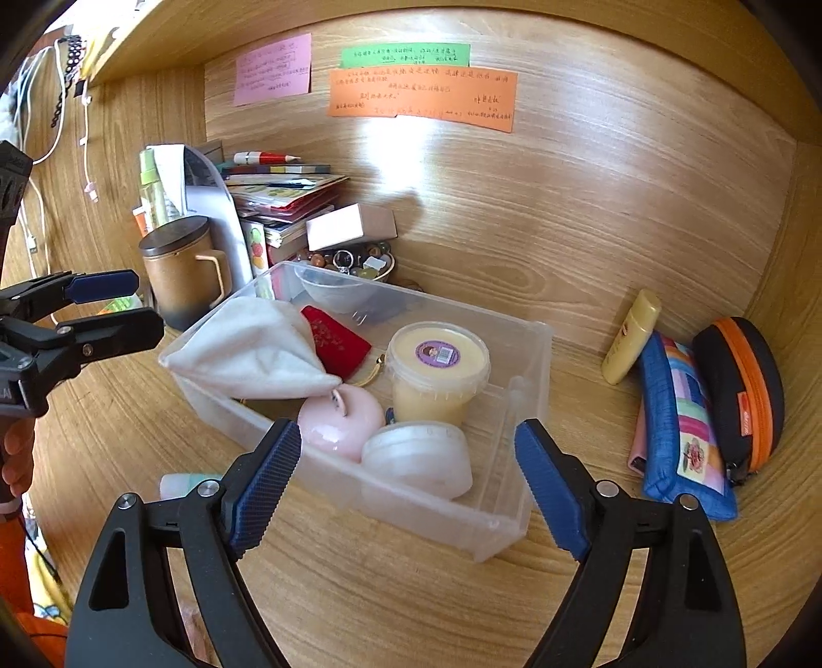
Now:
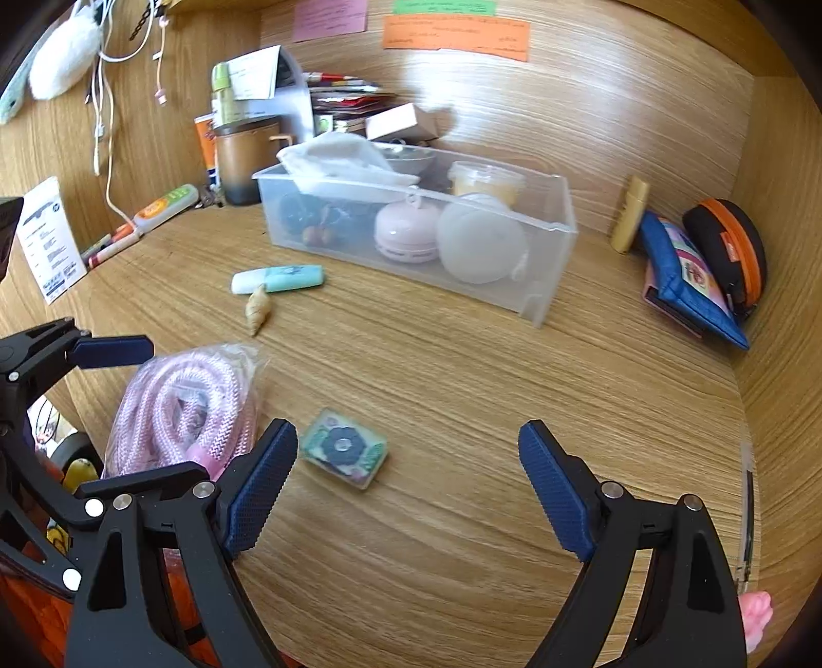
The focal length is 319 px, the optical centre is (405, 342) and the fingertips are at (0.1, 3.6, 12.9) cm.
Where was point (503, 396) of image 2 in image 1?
[419, 651]
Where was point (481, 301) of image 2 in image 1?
[415, 534]
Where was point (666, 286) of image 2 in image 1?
[653, 484]
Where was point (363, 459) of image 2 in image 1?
out of view
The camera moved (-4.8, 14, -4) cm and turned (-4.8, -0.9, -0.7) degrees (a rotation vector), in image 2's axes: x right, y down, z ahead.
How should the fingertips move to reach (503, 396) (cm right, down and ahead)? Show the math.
Same point in image 1: (419, 651)
Lens distortion: too large to triangulate
Estimated depth ≈ 17.4 cm
Right of the camera ≈ 5.6 cm
Down from the camera ≈ 3.1 cm
Offset = (right, down, depth) - fingertips = (5.6, 3.1, 17.4) - (0.1, 3.6, 12.9) = (5.5, -0.5, 4.5) cm
Would closing now pinch that exact spot? no
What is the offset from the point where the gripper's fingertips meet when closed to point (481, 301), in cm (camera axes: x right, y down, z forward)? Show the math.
Same point in image 1: (415, 534)
Lens distortion: too large to triangulate
Estimated depth ≈ 23.5 cm
Right of the camera = (x - centre x) × depth / focal length = (481 - 405) × 23.5 / 319 = 5.6 cm
Down from the camera = (y - centre y) × depth / focal length = (301 - 342) × 23.5 / 319 = -3.0 cm
Offset = (right, down, depth) - fingertips = (5.6, -3.0, 23.5) - (0.1, 3.6, 12.9) = (5.5, -6.6, 10.6) cm
Would closing now pinch that exact spot? no
